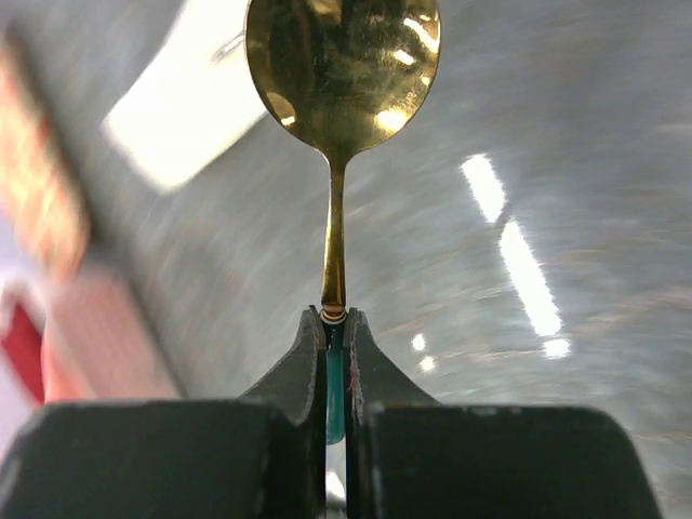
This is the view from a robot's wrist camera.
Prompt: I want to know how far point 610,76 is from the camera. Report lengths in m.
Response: 0.18 m

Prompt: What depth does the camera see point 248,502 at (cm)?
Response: 3 cm

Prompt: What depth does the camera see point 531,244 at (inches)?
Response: 9 in

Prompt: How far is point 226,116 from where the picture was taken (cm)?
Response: 33 cm

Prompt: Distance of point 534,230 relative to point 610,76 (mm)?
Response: 77 mm

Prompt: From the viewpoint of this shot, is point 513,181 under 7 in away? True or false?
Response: False

